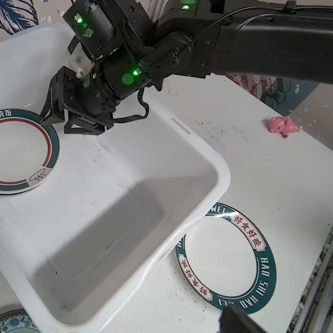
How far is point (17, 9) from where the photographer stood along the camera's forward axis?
0.467 metres

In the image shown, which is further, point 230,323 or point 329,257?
point 329,257

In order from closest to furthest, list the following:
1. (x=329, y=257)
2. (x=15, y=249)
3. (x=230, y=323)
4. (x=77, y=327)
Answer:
(x=230, y=323) → (x=77, y=327) → (x=15, y=249) → (x=329, y=257)

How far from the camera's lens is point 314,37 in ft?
0.854

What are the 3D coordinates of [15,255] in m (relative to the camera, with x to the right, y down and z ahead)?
(-0.232, 0.129, 0.340)

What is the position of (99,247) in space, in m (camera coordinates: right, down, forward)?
(-0.113, 0.127, 0.404)

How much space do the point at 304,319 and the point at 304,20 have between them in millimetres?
442

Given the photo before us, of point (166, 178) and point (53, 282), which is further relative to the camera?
point (166, 178)

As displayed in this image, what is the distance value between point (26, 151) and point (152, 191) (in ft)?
0.828

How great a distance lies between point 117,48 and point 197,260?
34.8 cm

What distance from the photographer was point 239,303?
44.8cm

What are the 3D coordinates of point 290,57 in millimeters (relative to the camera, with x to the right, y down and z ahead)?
(107, -94, 273)

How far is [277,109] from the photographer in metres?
0.847

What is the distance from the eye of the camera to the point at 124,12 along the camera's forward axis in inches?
10.48

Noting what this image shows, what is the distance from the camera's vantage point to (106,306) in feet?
0.785

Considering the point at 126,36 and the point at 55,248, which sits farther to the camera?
the point at 55,248

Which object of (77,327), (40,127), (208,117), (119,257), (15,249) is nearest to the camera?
(77,327)

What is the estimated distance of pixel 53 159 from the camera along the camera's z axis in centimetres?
42.5

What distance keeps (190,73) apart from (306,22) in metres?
0.100

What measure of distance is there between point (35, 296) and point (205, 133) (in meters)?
0.514

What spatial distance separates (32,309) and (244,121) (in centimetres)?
63.5

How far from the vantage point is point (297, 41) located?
26.3cm

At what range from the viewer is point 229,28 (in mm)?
257
